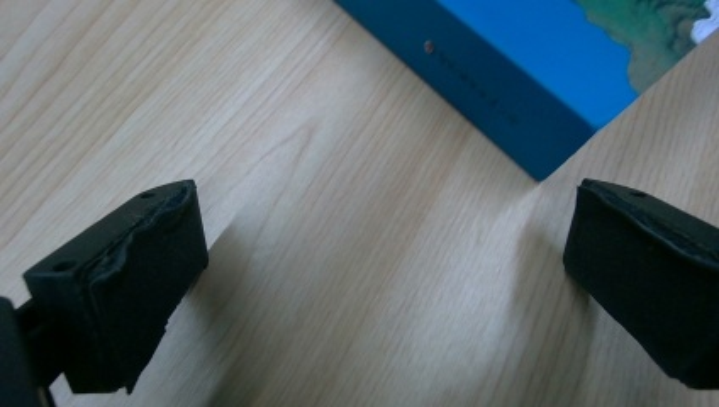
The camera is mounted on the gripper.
Operator: How far into the scene is point (x=436, y=245), counting from the camera? In centimeters, please.
Robot: 9.8
Operator: Looking at this photo, what's the depth of point (x=397, y=27)? In centimeters, please.
Robot: 11.1
Operator: Any idea how far point (x=397, y=27) is from point (x=553, y=214)? In centimeters, please.
Robot: 7.1
Operator: Need depth of point (x=280, y=231) from the camera. In centimeters, please.
Robot: 9.8
Operator: How far is point (x=553, y=214) from me, looking through this camera? In centimeters, please.
Robot: 10.1
Operator: Point (x=312, y=224) is how far from the camera? In centimeters, please.
Robot: 9.9
Operator: What's the distance to point (x=363, y=256) from the camera position? In centimeters, please.
Robot: 9.6
